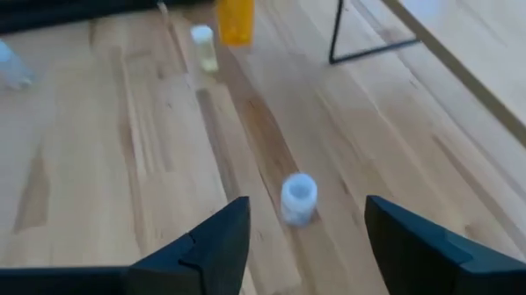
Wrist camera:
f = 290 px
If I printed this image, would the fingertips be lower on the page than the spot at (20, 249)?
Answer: No
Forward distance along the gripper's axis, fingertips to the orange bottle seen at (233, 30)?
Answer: Approximately 26.1 cm
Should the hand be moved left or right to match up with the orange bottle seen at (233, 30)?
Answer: Left
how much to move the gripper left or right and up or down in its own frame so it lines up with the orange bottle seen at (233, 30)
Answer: Left 7.1 cm, up 8.0 cm
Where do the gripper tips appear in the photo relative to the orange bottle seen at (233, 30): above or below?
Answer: Below
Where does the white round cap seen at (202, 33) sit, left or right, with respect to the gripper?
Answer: Left
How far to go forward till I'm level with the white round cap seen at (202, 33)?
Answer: Approximately 29.9 cm
